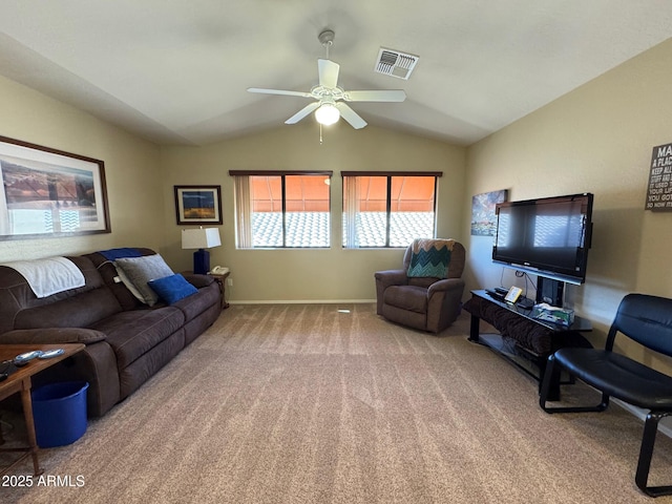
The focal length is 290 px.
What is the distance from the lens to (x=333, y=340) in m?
3.23

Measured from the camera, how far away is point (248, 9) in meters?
2.00

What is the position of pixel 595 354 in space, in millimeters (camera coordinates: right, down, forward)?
(1714, 675, 1881)

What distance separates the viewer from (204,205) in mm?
4504

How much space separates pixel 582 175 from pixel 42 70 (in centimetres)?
444

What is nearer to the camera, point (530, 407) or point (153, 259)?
point (530, 407)

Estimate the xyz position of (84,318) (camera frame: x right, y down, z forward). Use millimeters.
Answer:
(-2118, 562, 2402)

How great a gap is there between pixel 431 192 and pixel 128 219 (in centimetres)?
441

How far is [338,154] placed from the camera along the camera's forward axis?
4.48 metres

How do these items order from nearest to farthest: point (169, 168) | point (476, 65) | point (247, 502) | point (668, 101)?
point (247, 502) < point (668, 101) < point (476, 65) < point (169, 168)

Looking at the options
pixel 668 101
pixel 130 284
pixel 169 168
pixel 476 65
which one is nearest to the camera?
pixel 668 101

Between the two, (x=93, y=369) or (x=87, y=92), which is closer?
(x=93, y=369)

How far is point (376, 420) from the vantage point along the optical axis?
1.94 metres

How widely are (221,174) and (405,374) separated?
3.86 m

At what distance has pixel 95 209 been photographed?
10.4ft

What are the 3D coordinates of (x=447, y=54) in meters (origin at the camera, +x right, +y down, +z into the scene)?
(0.93, -1.65, 2.37)

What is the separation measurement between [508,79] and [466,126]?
3.82 ft

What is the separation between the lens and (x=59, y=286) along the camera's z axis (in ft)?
7.77

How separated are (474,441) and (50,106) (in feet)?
14.5

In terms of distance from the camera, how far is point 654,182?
1882 mm

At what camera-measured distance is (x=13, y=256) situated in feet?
7.73

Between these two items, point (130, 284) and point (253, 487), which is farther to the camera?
point (130, 284)

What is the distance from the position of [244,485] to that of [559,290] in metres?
2.75
